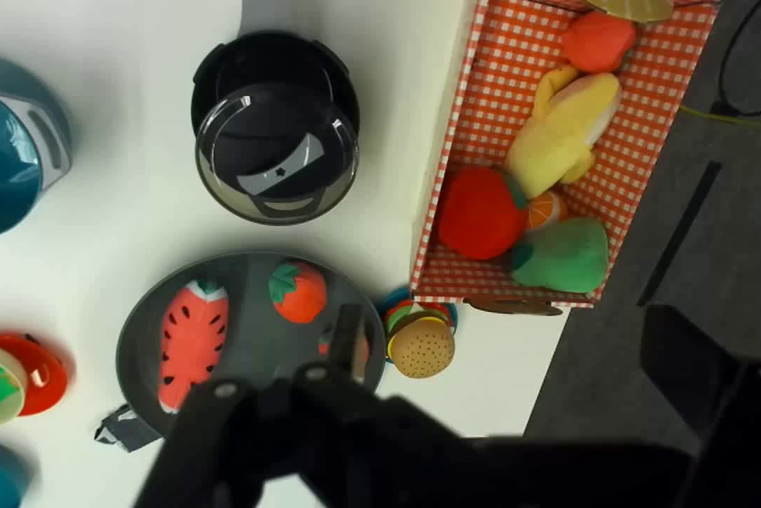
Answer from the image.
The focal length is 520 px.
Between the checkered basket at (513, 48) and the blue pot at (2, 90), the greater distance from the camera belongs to the checkered basket.
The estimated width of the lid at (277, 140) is 0.11m.
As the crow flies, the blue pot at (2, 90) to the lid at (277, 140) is 0.17m.
